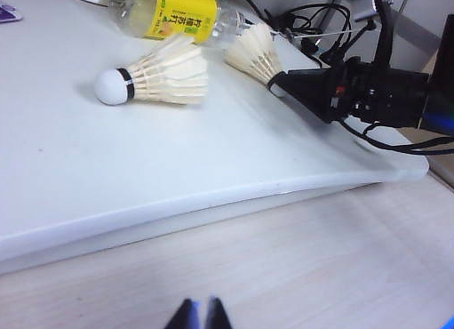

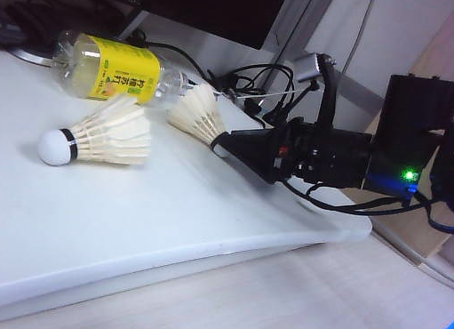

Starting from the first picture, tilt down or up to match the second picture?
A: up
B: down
A
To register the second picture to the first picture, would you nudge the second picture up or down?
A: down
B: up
B
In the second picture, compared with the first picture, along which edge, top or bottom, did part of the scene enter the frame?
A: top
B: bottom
A
